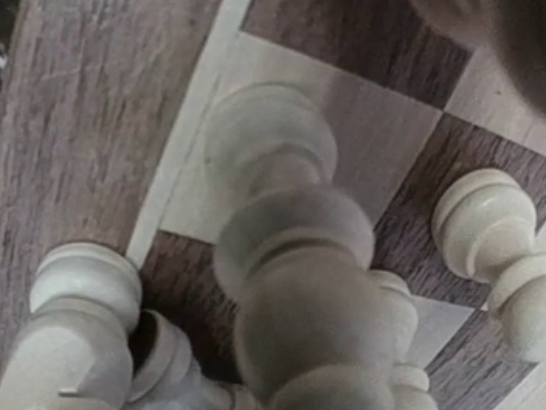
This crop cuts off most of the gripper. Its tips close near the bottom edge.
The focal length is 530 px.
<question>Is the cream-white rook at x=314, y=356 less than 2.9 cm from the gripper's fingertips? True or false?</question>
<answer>False</answer>
